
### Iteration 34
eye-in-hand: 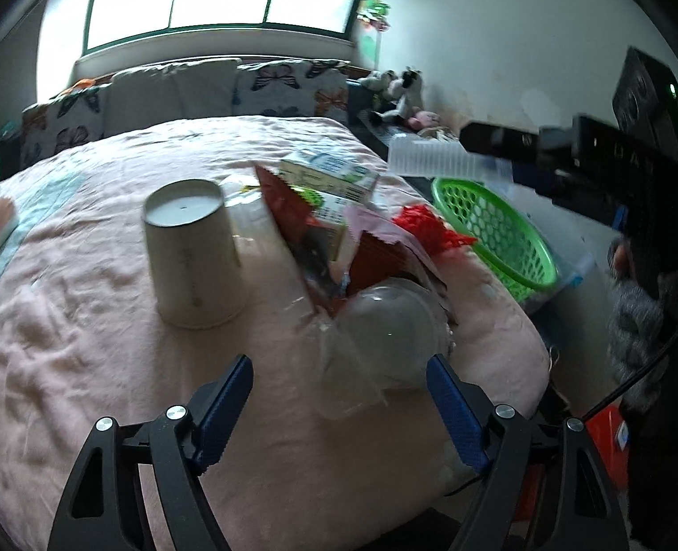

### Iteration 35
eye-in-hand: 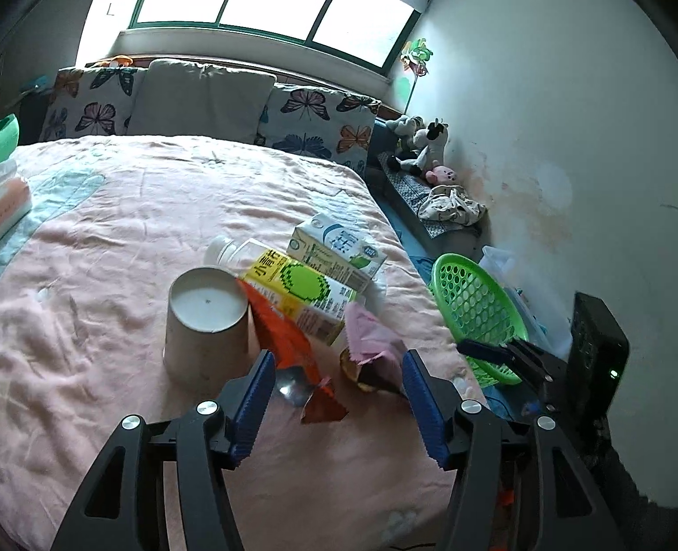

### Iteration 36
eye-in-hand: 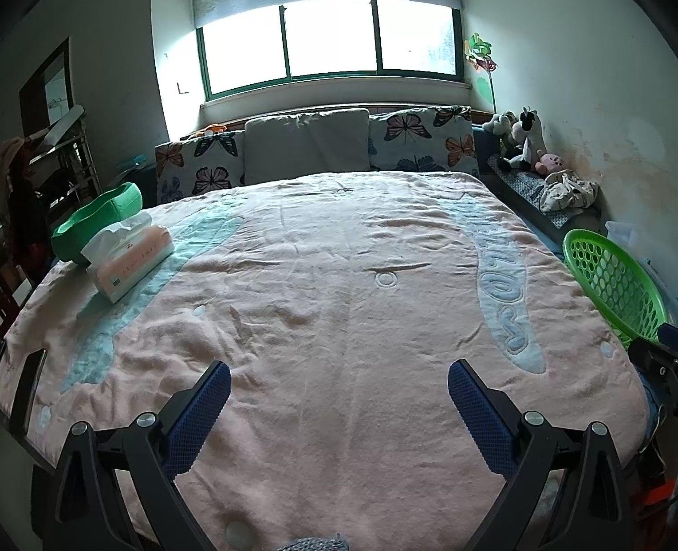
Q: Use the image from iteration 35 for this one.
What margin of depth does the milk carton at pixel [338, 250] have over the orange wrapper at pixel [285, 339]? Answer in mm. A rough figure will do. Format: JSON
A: {"value_mm": 149}
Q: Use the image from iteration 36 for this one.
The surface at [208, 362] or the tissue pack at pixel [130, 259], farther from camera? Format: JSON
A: {"value": "tissue pack at pixel [130, 259]"}
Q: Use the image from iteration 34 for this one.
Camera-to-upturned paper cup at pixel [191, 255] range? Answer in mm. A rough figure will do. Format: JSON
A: {"value_mm": 132}
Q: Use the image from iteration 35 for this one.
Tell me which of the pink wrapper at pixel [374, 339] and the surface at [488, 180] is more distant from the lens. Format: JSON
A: {"value": "surface at [488, 180]"}
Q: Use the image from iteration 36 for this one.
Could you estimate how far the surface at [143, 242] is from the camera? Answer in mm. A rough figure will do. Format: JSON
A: {"value_mm": 367}
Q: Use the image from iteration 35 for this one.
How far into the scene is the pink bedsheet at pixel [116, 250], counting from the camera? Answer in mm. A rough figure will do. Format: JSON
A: {"value_mm": 231}
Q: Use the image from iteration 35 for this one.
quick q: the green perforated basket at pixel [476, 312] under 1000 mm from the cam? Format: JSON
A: {"value": true}
